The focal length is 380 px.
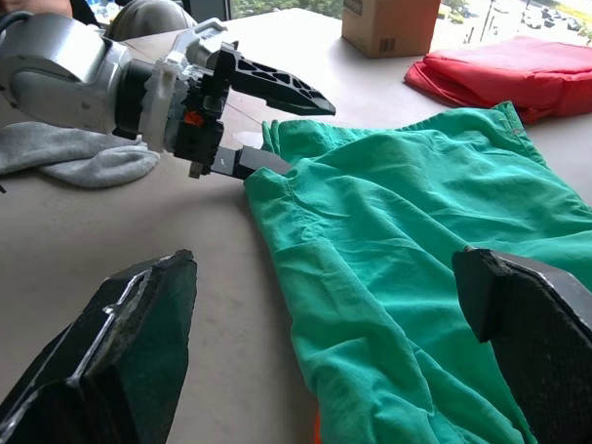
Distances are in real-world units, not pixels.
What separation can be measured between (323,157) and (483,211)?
0.442 feet

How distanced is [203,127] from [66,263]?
13.6cm

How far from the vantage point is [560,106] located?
1.362 feet

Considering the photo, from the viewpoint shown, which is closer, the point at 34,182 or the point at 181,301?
the point at 181,301

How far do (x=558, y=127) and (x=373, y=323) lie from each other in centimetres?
36.7

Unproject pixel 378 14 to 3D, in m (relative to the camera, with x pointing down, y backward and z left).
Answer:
(-0.285, -0.518, -0.114)

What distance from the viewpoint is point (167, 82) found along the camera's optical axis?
0.235 meters

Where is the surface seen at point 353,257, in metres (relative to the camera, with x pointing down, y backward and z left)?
(0.023, -0.251, -0.038)

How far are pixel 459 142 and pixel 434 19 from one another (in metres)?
0.290

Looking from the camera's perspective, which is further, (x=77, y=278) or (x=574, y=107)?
(x=574, y=107)

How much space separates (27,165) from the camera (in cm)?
35.2

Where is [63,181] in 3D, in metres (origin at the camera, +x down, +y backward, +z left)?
(-0.037, -0.348, 0.215)

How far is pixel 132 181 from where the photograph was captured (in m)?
0.343

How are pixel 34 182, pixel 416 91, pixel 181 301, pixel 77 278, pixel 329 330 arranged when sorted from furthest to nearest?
pixel 416 91
pixel 34 182
pixel 77 278
pixel 329 330
pixel 181 301

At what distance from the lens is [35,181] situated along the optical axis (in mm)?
351

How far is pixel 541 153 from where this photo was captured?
37.1 centimetres

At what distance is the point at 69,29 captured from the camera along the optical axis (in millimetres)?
219

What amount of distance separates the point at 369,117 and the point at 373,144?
0.345 ft

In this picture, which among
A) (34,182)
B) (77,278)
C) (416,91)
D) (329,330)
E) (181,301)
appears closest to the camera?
(181,301)

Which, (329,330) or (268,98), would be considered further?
(268,98)

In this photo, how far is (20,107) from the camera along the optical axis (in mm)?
228

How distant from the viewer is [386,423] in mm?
152

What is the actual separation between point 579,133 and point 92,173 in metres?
0.487
